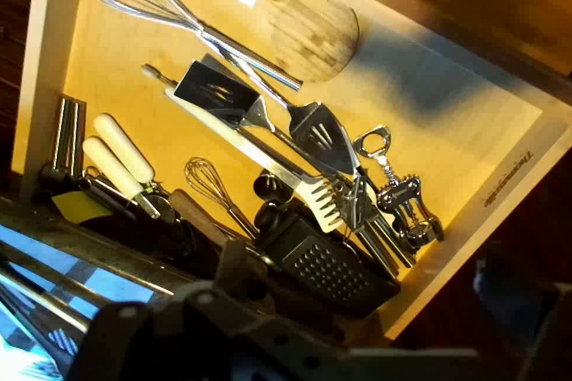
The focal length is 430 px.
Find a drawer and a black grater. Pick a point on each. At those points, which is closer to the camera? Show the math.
Drawer: at (485, 131), depth ≈ 53.2 cm
Black grater: at (331, 275), depth ≈ 62.4 cm
Comparison: 53.2 < 62.4
Answer: drawer
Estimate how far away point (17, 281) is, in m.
0.542
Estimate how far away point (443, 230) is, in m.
0.603
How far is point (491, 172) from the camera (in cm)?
55.6
